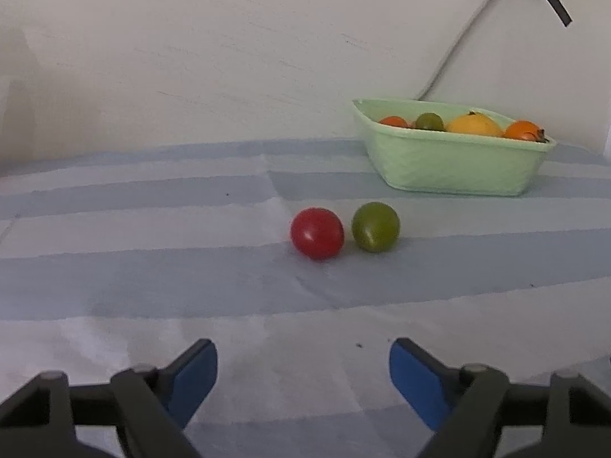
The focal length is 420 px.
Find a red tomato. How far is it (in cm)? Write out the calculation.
Location: (317, 230)
Opposite edges: (290, 233), (344, 233)
Span in the image = 344 - 290 = 54 px
Physical span: about 2.9 cm
Distance = focal length * physical span / span in the image = 420 * 2.9 / 54 = 22.6 cm
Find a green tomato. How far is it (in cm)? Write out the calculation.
Location: (376, 222)
Opposite edges: (375, 202), (375, 252)
Span in the image = 252 - 202 = 50 px
Physical span: about 2.9 cm
Distance = focal length * physical span / span in the image = 420 * 2.9 / 50 = 24.4 cm
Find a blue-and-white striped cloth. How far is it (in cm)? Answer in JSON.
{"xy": [89, 268], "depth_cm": 22.0}
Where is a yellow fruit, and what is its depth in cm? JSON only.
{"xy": [473, 123], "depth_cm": 32.3}
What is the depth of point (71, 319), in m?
0.183
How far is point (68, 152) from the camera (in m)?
0.417
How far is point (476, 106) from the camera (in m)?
0.493
